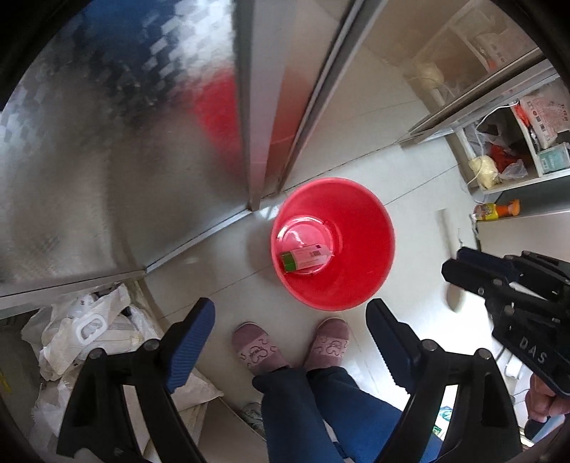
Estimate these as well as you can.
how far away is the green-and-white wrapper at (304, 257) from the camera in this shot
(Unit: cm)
Approximately 51.0 centimetres.
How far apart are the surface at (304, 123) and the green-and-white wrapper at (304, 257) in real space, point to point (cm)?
Around 35.4 centimetres.
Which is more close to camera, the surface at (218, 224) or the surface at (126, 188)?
Closer: the surface at (126, 188)
